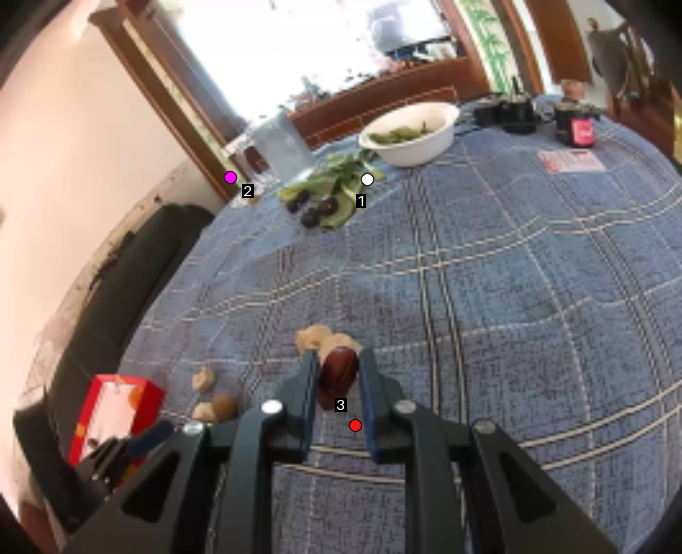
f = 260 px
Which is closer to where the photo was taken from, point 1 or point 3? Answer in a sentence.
Between point 1 and point 3, the lens is nearest to point 3.

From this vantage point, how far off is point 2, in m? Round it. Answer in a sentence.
The estimated depth of point 2 from the camera is 1.41 m.

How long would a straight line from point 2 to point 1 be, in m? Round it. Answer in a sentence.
Measured in 3D, the distance from point 2 to point 1 is 1.38 m.

